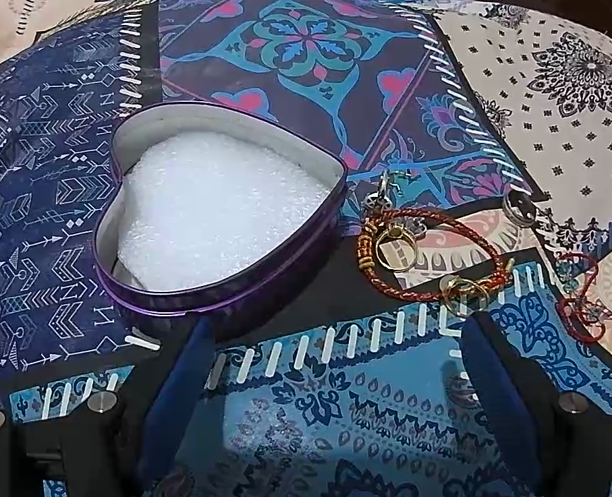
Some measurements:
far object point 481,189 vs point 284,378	point 481,189
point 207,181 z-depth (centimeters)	16.4
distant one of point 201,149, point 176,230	point 201,149
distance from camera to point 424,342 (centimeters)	15.4
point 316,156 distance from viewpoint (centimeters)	17.4
